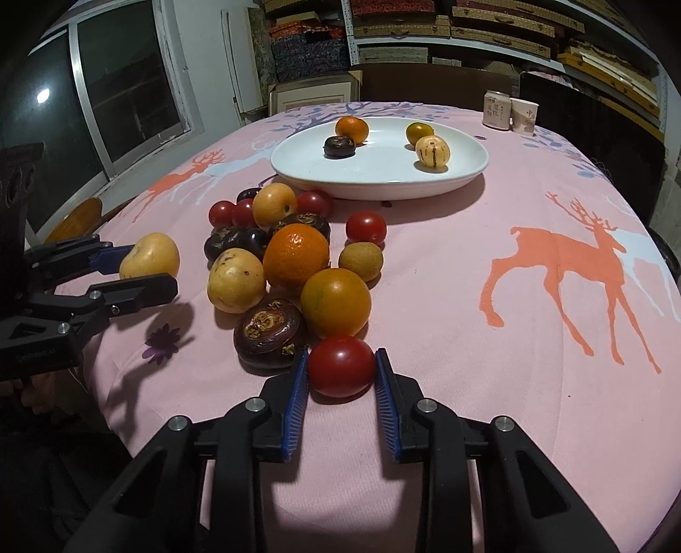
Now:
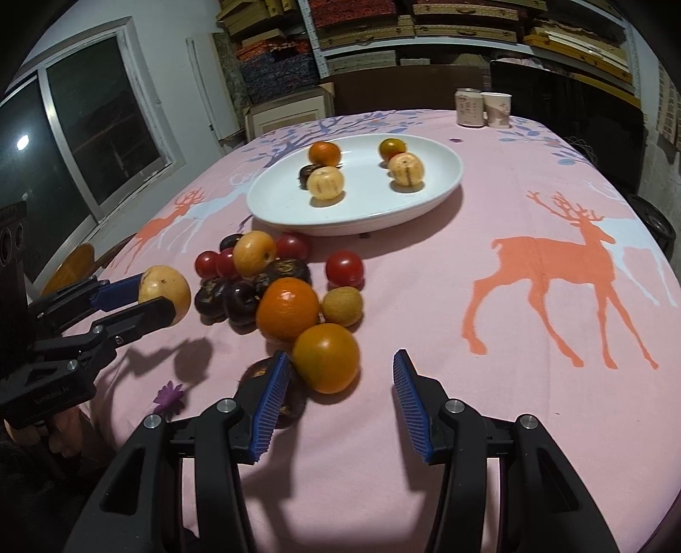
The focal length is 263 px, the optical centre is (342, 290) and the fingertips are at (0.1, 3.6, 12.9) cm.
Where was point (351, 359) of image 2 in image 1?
[363, 307]
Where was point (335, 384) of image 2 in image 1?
[342, 330]
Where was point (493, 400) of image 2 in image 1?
[509, 372]
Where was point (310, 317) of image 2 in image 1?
[320, 262]
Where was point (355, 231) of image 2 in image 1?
[378, 197]
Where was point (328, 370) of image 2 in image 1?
[337, 315]
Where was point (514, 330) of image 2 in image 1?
[530, 310]
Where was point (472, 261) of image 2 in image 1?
[491, 242]
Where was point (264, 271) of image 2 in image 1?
[282, 220]
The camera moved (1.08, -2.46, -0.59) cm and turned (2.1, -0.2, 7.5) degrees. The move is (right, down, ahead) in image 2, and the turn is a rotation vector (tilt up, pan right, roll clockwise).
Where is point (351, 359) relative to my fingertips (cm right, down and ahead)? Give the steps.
Match in image 1: (363, 307)
Lens distortion: small
With the camera's turn undone = (363, 307) rotated by (-2.1, 0.2, -7.5) degrees = (367, 314)
Shift in y = 314 - 359 = -45 px
Pixels from centre = 314 - 290 = 24 px
Depth = (focal length * move down - pixels from centre * move ahead) / shift = (263 * (-2.46) - 24 * (-0.59)) / (-45) = (-646.98 - (-14.16)) / (-45) = -632.82 / (-45) = 14.1 cm
Right of the camera = (x - centre x) * depth / focal length = (351 - 342) * 14.1 / 263 = 0.5 cm
Down from the camera = (y - centre y) * depth / focal length = (359 - 290) * 14.1 / 263 = 3.7 cm
From the fingertips = (right, down, depth) - fingertips = (0.5, 3.7, 14.1) - (0.1, 3.6, 12.9) = (0.4, 0.1, 1.2) cm
Would the fingertips close on that exact spot? maybe
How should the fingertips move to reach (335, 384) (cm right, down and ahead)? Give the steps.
Match in image 1: (342, 330)
Lens distortion: too large to triangulate
Depth: about 13.2 cm
Right of the camera: about -0.4 cm
Down from the camera: about 5.0 cm
From the fingertips = (right, down, depth) - fingertips = (-0.4, 5.0, 13.2) - (0.1, 3.6, 12.9) = (-0.5, 1.4, 0.3) cm
Would the fingertips close on that exact spot? maybe
